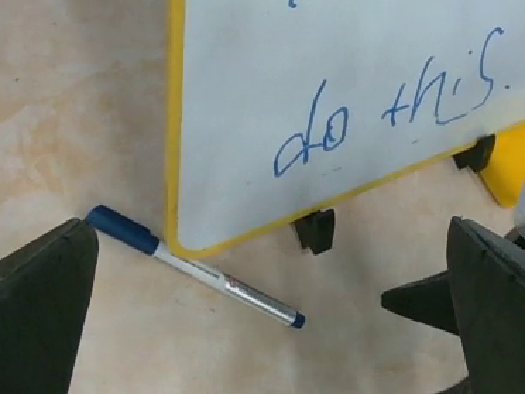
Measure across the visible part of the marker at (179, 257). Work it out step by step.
Actual span ≈ 13.9 cm
Edge pixels: (90, 212), (304, 321)
Apparent span = √((304 - 90)² + (321 - 212)²) = 240 px
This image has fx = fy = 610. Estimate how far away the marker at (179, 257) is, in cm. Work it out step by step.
Distance from the camera = focal length × actual span / apparent span = 610 × 13.9 / 240 = 35.3 cm
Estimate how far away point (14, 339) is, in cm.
10.2
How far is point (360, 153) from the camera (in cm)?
36.0
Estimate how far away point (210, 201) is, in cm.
30.7
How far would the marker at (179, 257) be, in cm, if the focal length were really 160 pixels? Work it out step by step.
Distance from the camera = focal length × actual span / apparent span = 160 × 13.9 / 240 = 9.3 cm
